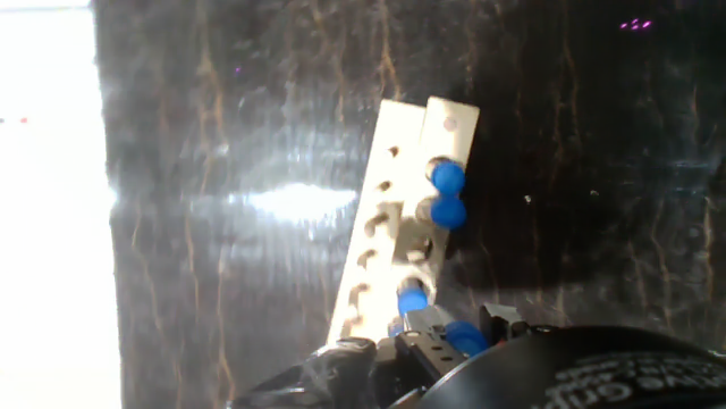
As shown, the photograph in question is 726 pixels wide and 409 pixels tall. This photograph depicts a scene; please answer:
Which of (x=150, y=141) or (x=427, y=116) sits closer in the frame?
(x=427, y=116)

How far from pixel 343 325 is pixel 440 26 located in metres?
0.26

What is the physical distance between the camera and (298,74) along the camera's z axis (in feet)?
1.38

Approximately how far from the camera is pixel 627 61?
423mm

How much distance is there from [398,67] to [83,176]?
0.905 feet

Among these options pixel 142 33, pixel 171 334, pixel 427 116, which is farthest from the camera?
pixel 171 334

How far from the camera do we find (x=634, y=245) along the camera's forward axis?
0.44m

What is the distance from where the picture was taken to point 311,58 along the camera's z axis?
41.9 cm

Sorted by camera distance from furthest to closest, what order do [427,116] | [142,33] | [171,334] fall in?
[171,334], [142,33], [427,116]

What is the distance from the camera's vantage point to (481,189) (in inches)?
16.98

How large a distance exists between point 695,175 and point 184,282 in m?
0.44

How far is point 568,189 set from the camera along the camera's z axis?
1.418ft

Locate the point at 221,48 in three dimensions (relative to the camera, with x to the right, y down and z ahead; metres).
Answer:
(-0.121, -0.129, 0.418)

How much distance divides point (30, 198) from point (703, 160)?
0.56 m

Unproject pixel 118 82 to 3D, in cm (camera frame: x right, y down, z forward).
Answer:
(-20.5, -10.2, 42.0)

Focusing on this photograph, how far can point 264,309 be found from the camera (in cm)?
44.1

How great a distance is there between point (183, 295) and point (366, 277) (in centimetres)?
15.9

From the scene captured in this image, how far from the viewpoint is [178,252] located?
43.5cm

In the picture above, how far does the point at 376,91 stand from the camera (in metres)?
0.42

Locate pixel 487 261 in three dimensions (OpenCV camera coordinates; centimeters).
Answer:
(9.9, 4.6, 43.8)

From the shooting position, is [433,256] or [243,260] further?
[243,260]

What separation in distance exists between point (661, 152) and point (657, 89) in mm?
52

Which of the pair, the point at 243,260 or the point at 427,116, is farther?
the point at 243,260
